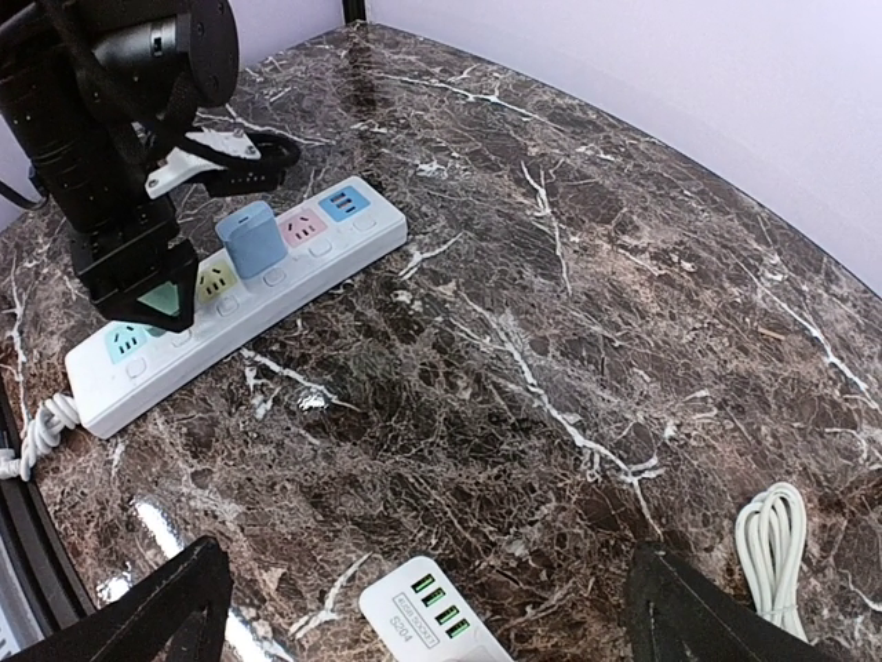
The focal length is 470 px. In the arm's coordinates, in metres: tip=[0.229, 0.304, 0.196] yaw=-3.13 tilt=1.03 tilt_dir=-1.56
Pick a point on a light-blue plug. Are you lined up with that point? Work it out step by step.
Light-blue plug: at (250, 233)
Spot straight below the gripper: (430, 593)
Gap right in the image ≈ -0.126 m
Gap up in the image ≈ 0.222 m
Image right, in the arm's axes = (cos(yaw), sin(yaw)) = (cos(-3.13), sin(-3.13)) = (-1.000, -0.012)
Image up, in the arm's axes = (-sin(yaw), cos(yaw)) = (0.012, -1.000)
Move = gap right × image right + gap up × image up = -0.126 × (-1.000, -0.012) + 0.222 × (0.012, -1.000) = (0.129, -0.220) m
Goal = tip + move = (0.229, 0.304) + (0.129, -0.220) = (0.358, 0.084) m
Distance to move = √(0.129² + (-0.220)²) = 0.255 m
Lined up (within 0.02 m)? 0.255 ≥ 0.02, so no
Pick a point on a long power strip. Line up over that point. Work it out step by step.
Long power strip: at (130, 366)
Spot straight below the gripper: (430, 593)
Gap right in the image ≈ -0.221 m
Gap up in the image ≈ 0.138 m
Image right, in the arm's axes = (cos(yaw), sin(yaw)) = (cos(-3.13), sin(-3.13)) = (-1.000, -0.012)
Image up, in the arm's axes = (-sin(yaw), cos(yaw)) = (0.012, -1.000)
Move = gap right × image right + gap up × image up = -0.221 × (-1.000, -0.012) + 0.138 × (0.012, -1.000) = (0.223, -0.135) m
Goal = tip + move = (0.229, 0.304) + (0.223, -0.135) = (0.452, 0.169) m
Distance to move = √(0.223² + (-0.135)²) = 0.261 m
Already lined up (within 0.02 m)? 0.261 ≥ 0.02, so no
